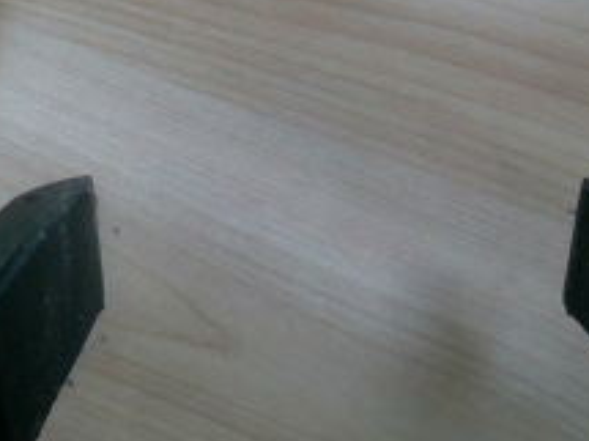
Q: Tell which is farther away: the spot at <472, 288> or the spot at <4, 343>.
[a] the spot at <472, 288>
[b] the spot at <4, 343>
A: [a]
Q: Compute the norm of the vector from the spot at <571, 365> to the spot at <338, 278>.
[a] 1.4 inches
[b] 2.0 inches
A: [b]
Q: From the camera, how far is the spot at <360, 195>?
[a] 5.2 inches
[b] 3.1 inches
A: [a]
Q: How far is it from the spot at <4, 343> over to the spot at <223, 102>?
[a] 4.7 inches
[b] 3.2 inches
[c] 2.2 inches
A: [b]
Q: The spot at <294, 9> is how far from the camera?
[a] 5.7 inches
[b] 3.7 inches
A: [a]
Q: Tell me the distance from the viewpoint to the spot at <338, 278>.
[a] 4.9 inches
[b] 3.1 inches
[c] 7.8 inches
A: [a]
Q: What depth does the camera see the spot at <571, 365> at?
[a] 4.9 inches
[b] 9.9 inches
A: [a]
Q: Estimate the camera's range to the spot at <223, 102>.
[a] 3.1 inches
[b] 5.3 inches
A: [b]
